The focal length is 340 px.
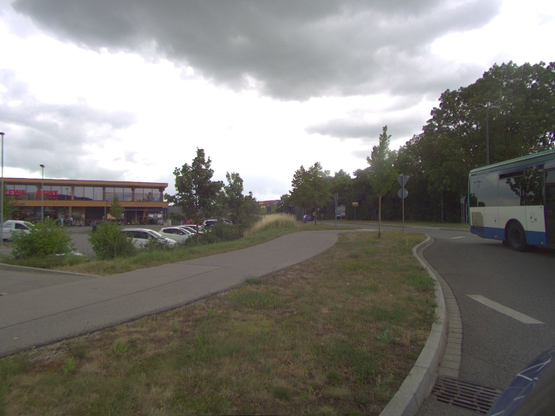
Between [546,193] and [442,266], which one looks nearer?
[442,266]

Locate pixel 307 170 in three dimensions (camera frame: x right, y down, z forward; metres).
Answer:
(3.42, -4.18, 40.29)

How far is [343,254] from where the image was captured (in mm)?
10387

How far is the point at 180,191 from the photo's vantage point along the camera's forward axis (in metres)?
20.3

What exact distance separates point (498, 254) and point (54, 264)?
12586 mm

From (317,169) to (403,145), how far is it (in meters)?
36.5

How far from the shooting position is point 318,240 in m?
15.4

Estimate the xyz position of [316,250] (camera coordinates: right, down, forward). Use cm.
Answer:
(122, 132, 1111)

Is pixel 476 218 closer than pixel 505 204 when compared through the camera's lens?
No

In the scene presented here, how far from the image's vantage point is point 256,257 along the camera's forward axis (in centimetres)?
982

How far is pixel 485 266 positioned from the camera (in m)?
8.86

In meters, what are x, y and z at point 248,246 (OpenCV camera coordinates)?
(-1.16, 1.46, 13.53)

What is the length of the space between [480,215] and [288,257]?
356 inches

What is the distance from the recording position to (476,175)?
14609 mm

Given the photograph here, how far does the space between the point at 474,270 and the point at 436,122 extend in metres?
42.8

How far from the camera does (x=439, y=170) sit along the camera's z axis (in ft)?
124

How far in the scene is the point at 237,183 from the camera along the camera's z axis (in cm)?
3457

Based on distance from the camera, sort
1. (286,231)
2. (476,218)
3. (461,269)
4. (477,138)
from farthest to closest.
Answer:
(477,138)
(286,231)
(476,218)
(461,269)

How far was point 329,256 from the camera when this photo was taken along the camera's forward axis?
9991 mm

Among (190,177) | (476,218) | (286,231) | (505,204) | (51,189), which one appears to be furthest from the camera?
(51,189)

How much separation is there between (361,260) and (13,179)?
6677 cm

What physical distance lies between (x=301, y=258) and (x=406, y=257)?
2882 millimetres

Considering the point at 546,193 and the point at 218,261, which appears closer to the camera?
the point at 218,261
